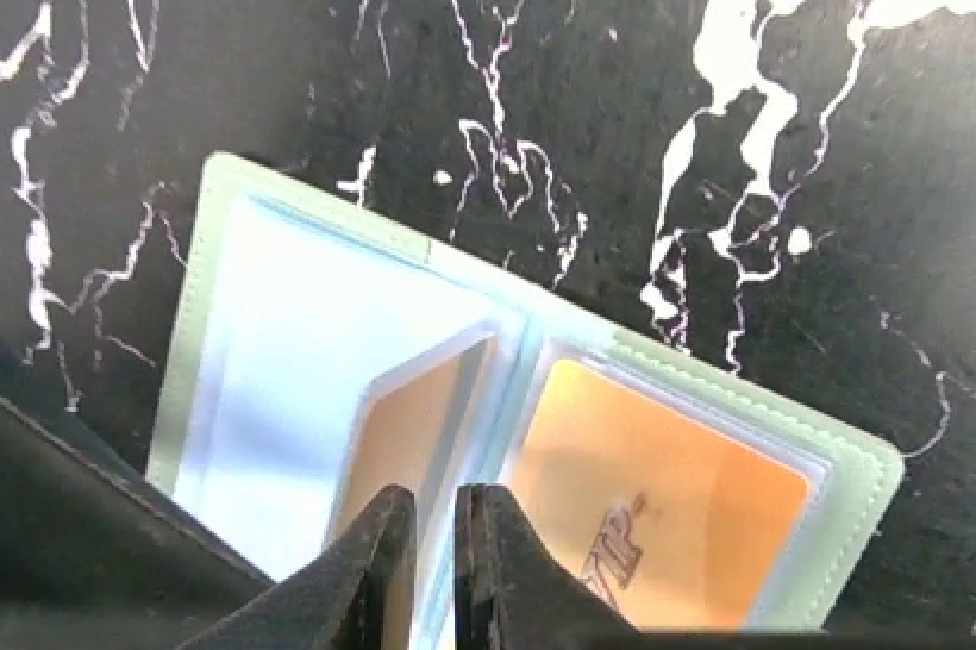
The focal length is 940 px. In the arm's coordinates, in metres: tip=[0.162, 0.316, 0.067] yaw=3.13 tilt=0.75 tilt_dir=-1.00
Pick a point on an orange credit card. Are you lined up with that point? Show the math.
Orange credit card: pixel (670, 517)
Spot straight below the gripper: (553, 418)
Error right in the image ≈ 0.026 m
Error up in the image ≈ -0.018 m
Image right, in the arm's axes = (cos(yaw), sin(yaw)) = (cos(3.13), sin(3.13)) = (-1.000, 0.012)
Image up, in the arm's axes = (-sin(yaw), cos(yaw)) = (-0.012, -1.000)
Move = error right × image right + error up × image up = 0.026 × (-1.000, 0.012) + (-0.018) × (-0.012, -1.000) = (-0.026, 0.018) m
New position = tip + move = (0.162, 0.316) + (-0.026, 0.018) = (0.136, 0.334) m
Length of the move = √((-0.026)² + 0.018²) = 0.032 m
Lined up (within 0.02 m)? 0.032 ≥ 0.02, so no
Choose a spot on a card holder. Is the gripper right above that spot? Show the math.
Card holder: pixel (348, 358)
Spot straight below the gripper: (553, 418)
Error right in the image ≈ -0.048 m
Error up in the image ≈ 0.007 m
Image right, in the arm's axes = (cos(yaw), sin(yaw)) = (cos(3.13), sin(3.13)) = (-1.000, 0.012)
Image up, in the arm's axes = (-sin(yaw), cos(yaw)) = (-0.012, -1.000)
Move = error right × image right + error up × image up = -0.048 × (-1.000, 0.012) + 0.007 × (-0.012, -1.000) = (0.048, -0.008) m
New position = tip + move = (0.162, 0.316) + (0.048, -0.008) = (0.210, 0.308) m
Length of the move = √(0.048² + (-0.008)²) = 0.049 m
Lined up (within 0.02 m)? 0.049 ≥ 0.02, so no
